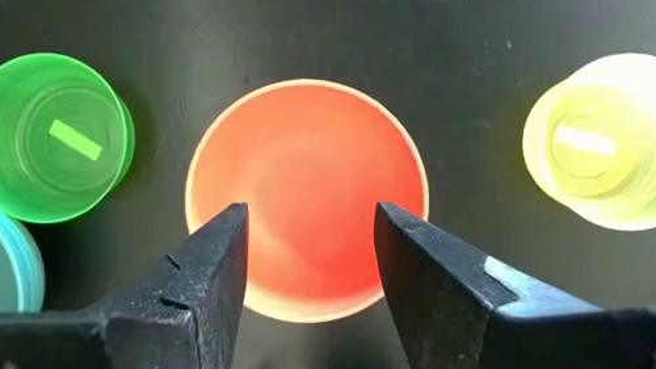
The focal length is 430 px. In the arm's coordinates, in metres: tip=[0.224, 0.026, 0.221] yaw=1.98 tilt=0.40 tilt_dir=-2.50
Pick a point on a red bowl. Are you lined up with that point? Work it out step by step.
Red bowl: pixel (305, 154)
Going straight down, the gripper lands at: (323, 188)
Error right in the picture ≈ -0.014 m
Error up in the picture ≈ 0.026 m
Picture right, in the arm's axes = (cos(yaw), sin(yaw)) = (cos(1.98), sin(1.98)) = (-0.398, 0.917)
Picture up, in the arm's axes = (-sin(yaw), cos(yaw)) = (-0.917, -0.398)
Move = error right · picture right + error up · picture up = -0.014 · (-0.398, 0.917) + 0.026 · (-0.917, -0.398) = (-0.018, -0.023) m
Target = tip + move = (0.224, 0.026) + (-0.018, -0.023) = (0.206, 0.003) m
Length of the move = √((-0.018)² + (-0.023)²) = 0.029 m
Lined up (within 0.02 m)? 0.029 ≥ 0.02, so no
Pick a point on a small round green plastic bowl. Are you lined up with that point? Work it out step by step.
Small round green plastic bowl: pixel (49, 129)
Going straight down, the gripper lands at: (323, 188)
Error right in the picture ≈ -0.218 m
Error up in the picture ≈ 0.045 m
Picture right, in the arm's axes = (cos(yaw), sin(yaw)) = (cos(1.98), sin(1.98)) = (-0.398, 0.917)
Picture up, in the arm's axes = (-sin(yaw), cos(yaw)) = (-0.917, -0.398)
Move = error right · picture right + error up · picture up = -0.218 · (-0.398, 0.917) + 0.045 · (-0.917, -0.398) = (0.045, -0.218) m
Target = tip + move = (0.224, 0.026) + (0.045, -0.218) = (0.269, -0.192) m
Length of the move = √(0.045² + (-0.218)²) = 0.223 m
Lined up (within 0.02 m)? 0.223 ≥ 0.02, so no
